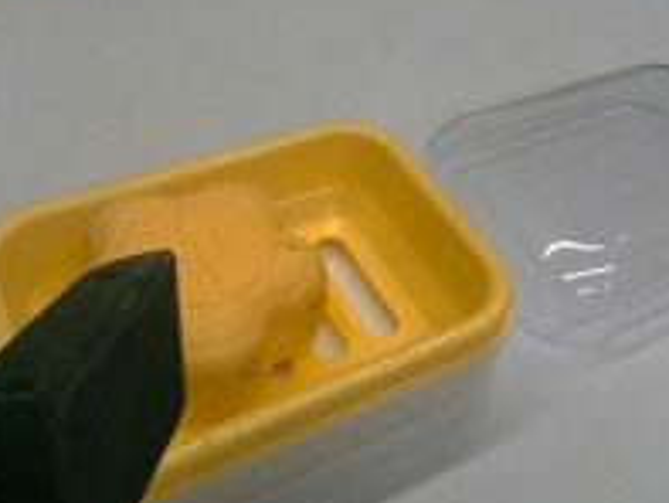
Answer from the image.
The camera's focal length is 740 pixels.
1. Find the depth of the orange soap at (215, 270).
18.1 centimetres
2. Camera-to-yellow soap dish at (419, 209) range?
22.2 centimetres
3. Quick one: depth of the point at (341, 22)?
34.3 centimetres
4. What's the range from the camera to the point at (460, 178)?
27.6 centimetres
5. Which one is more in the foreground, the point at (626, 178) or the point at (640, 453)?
the point at (640, 453)
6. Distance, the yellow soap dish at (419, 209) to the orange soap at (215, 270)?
7.1 centimetres
